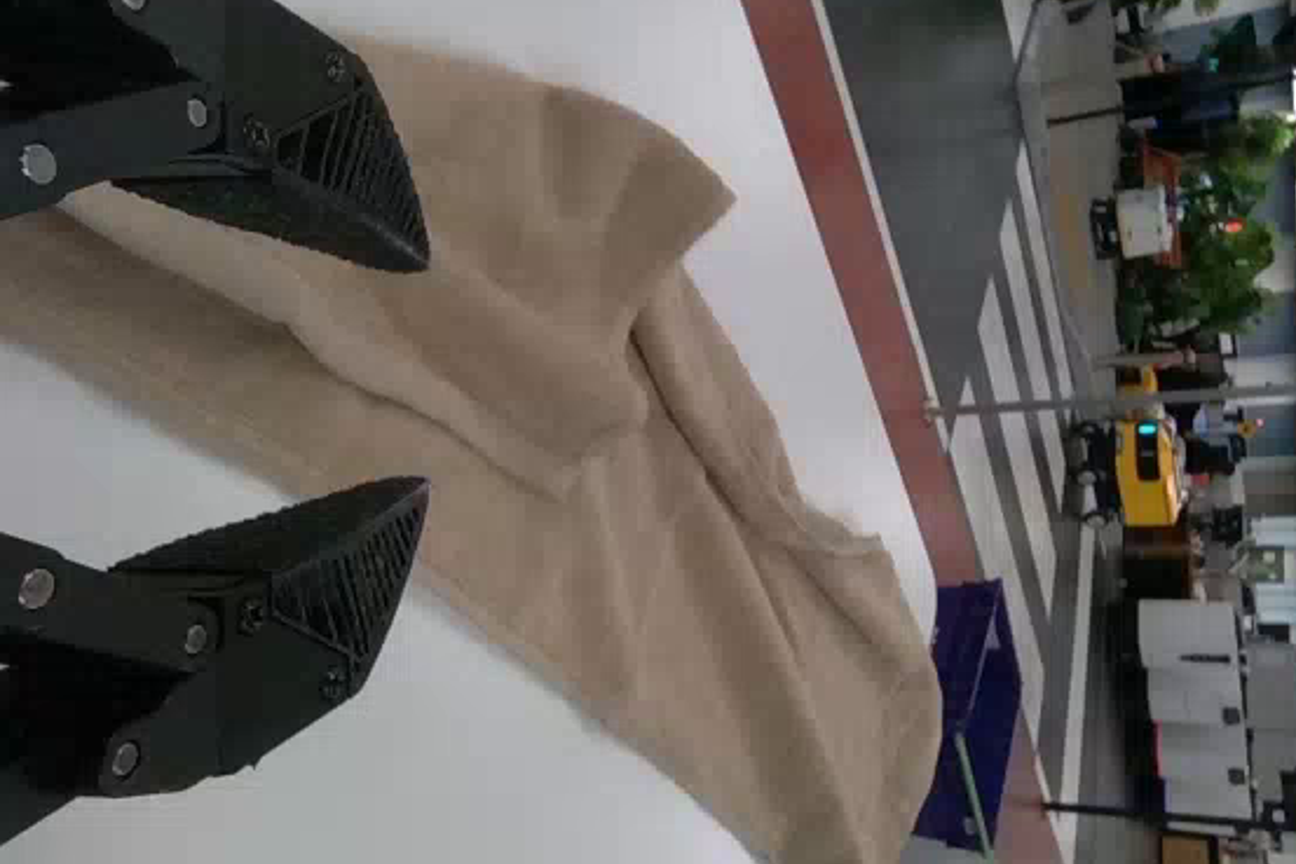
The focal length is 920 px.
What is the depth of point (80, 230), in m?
0.23
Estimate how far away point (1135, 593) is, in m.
9.11
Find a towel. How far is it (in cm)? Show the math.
Pixel: (622, 532)
Edge pixels: (433, 589), (722, 188)
Size in pixels = √((722 − 433)² + (589 − 188)²) = 494 px
Physical size ≈ 21.1 cm
Distance from the camera = focal length × physical size ÷ size in pixels = 920 × 21.1 ÷ 494 = 39.3 cm
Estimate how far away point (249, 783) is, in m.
0.27
